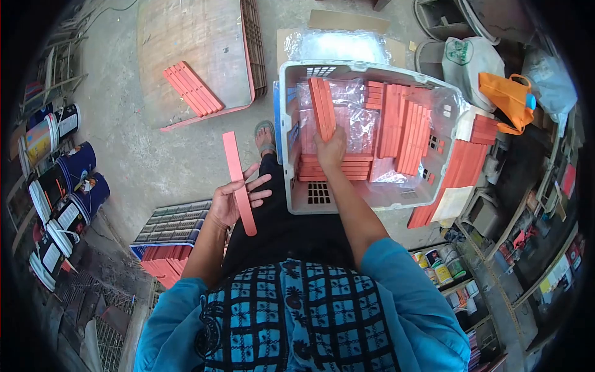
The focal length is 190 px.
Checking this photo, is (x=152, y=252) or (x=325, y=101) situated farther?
(x=152, y=252)

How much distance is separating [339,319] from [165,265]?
98.5 centimetres

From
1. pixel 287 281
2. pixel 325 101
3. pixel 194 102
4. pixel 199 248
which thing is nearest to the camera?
pixel 287 281

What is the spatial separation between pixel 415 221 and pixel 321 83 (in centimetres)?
72.2

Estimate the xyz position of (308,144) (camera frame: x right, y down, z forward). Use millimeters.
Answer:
(26, -138, 562)

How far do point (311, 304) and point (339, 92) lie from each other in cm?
52.3

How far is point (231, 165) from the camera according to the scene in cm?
36.2

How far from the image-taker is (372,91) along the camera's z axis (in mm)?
447

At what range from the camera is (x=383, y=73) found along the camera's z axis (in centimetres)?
41.2

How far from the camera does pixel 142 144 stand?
83.1cm

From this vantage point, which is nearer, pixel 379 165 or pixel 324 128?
pixel 324 128

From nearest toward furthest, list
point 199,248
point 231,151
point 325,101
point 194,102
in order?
1. point 199,248
2. point 231,151
3. point 325,101
4. point 194,102

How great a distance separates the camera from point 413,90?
0.422 m

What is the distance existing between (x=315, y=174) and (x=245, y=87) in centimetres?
35.2

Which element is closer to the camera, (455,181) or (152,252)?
(455,181)

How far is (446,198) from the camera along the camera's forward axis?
28.15 inches

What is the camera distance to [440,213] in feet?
2.499

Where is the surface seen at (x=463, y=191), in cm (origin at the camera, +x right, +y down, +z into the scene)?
(82.3, 0.5, 69.8)

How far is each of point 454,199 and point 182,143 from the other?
1.482 m

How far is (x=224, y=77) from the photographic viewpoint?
474 mm

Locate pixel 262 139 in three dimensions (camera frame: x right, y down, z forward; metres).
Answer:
(-0.178, -0.244, 0.873)

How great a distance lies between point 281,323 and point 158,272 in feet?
3.543

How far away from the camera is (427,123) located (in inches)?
17.52
